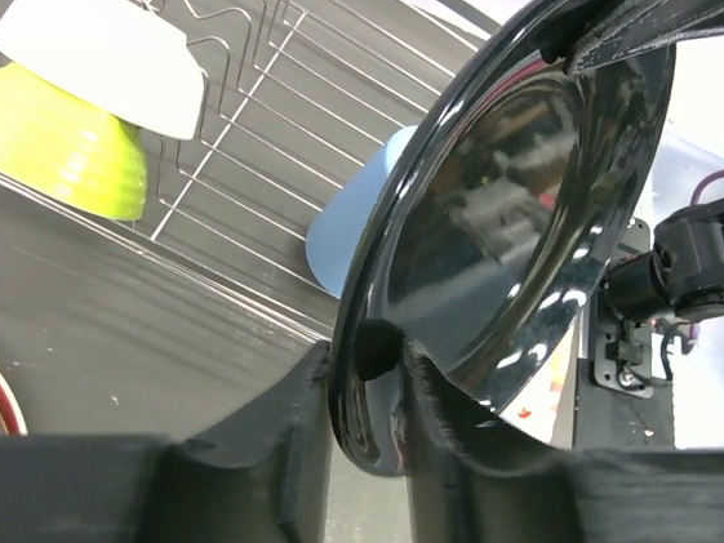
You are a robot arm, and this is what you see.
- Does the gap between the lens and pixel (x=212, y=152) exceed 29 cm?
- yes
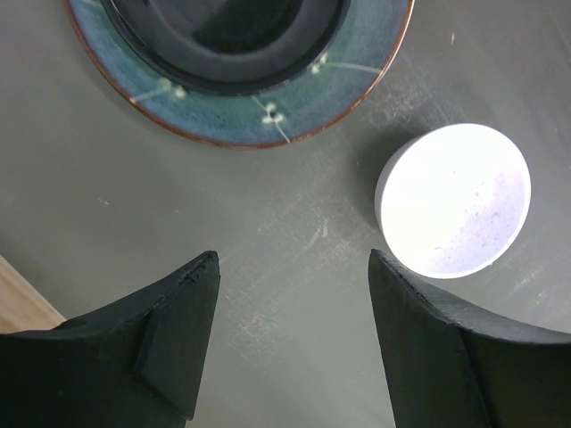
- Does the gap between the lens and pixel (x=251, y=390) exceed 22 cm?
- yes
